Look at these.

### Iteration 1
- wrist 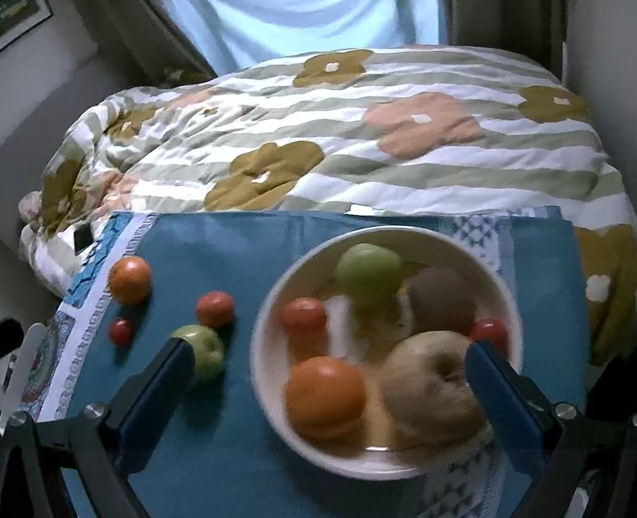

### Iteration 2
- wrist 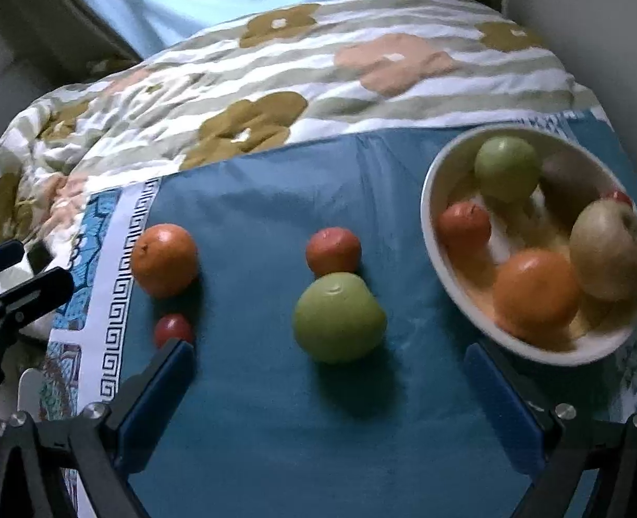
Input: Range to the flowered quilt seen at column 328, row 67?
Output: 65.8 cm, roughly.
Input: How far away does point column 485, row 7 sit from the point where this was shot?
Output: It's 76.5 cm away.
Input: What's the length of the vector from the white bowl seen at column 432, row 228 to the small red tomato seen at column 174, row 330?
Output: Looks like 19.3 cm.
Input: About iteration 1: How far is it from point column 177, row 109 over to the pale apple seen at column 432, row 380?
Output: Close to 125.6 cm.
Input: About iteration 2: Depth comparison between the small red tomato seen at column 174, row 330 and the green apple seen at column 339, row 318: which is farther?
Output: The small red tomato is farther.
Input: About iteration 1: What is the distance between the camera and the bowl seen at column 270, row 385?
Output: Approximately 22.5 cm.
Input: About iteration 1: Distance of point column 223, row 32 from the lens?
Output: That's 126.3 cm.
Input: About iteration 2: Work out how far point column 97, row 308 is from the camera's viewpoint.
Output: About 26.4 cm from the camera.
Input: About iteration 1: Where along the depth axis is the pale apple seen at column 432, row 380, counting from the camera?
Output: About 16.1 cm.
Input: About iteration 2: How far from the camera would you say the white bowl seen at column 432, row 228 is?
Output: It's about 19.5 cm away.
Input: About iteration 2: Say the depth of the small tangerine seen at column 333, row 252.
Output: Its depth is about 20.7 cm.
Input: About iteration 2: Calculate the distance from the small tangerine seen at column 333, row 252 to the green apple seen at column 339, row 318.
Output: Roughly 5.3 cm in a straight line.
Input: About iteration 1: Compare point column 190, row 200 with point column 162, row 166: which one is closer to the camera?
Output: Looks like point column 190, row 200.
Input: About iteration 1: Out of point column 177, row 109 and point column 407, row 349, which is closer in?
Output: Point column 407, row 349, I think.
